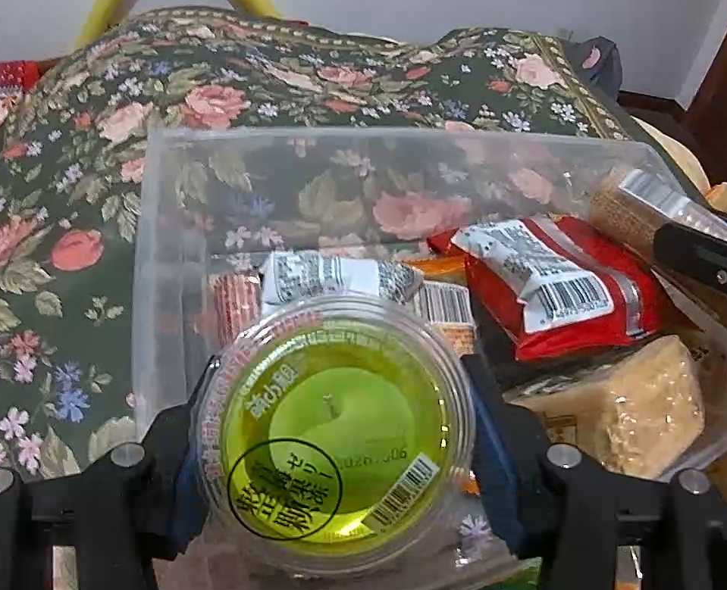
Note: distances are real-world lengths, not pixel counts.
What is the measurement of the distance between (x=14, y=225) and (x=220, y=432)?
0.240 meters

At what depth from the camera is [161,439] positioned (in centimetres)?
8.7

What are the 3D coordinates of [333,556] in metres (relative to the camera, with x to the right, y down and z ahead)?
(-0.006, 0.058, 0.090)

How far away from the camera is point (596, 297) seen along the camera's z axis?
16.4 cm

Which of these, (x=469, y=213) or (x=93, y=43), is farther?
(x=93, y=43)

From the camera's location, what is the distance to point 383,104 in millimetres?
398

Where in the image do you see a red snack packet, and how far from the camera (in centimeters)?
(566, 287), 16.6 centimeters

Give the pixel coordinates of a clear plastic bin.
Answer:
[166,227]

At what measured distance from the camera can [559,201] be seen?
0.752 feet

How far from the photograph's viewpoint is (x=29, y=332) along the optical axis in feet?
0.577

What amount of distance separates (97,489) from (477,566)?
0.289 ft

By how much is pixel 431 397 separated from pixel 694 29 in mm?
2227

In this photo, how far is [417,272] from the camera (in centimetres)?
19.1

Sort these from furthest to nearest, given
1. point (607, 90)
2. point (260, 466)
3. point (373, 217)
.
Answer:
1. point (607, 90)
2. point (373, 217)
3. point (260, 466)

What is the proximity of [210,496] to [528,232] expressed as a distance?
0.577ft

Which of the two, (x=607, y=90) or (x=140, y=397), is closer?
(x=140, y=397)

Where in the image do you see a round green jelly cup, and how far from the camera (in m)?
[336, 432], 0.095 m

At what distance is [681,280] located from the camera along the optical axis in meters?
0.153

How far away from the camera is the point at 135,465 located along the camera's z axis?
0.248 ft

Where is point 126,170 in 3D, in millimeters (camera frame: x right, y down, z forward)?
(-140, -71, 242)

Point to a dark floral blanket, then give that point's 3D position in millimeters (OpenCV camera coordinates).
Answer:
(59, 210), at (-176, -45, 225)
